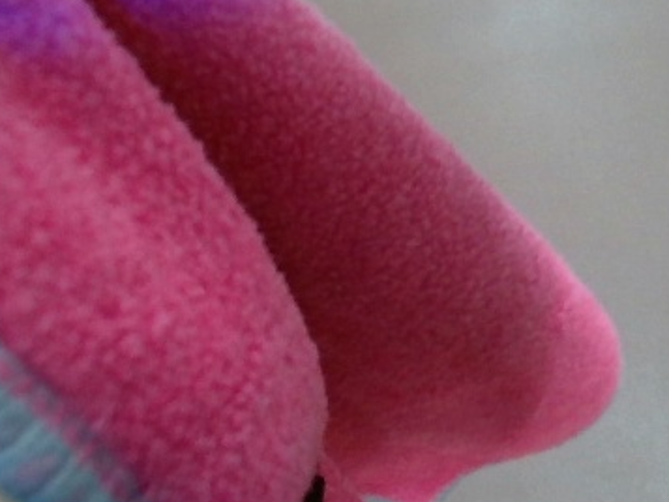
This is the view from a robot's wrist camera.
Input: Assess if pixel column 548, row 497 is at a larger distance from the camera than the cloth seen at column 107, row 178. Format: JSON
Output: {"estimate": true}
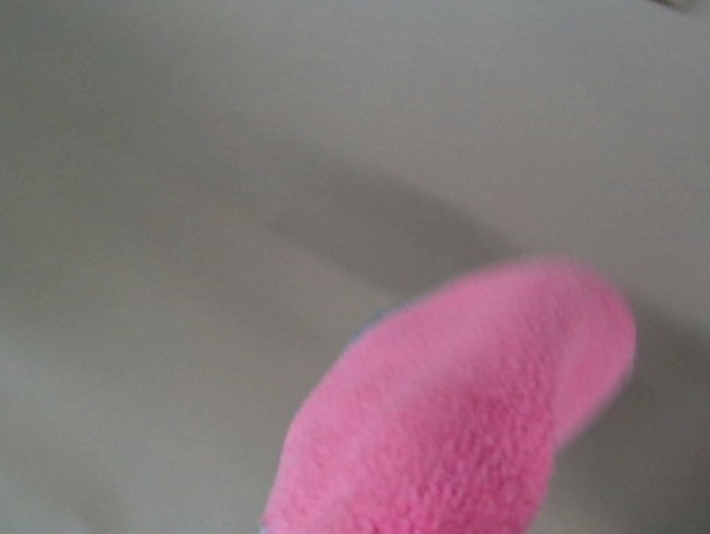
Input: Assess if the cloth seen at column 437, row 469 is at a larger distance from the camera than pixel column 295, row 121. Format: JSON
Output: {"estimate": false}
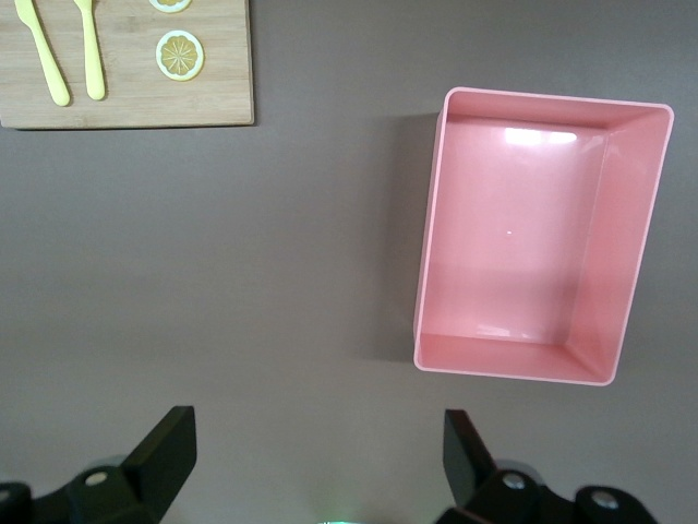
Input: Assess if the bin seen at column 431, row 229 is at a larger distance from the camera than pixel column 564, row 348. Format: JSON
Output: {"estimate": false}
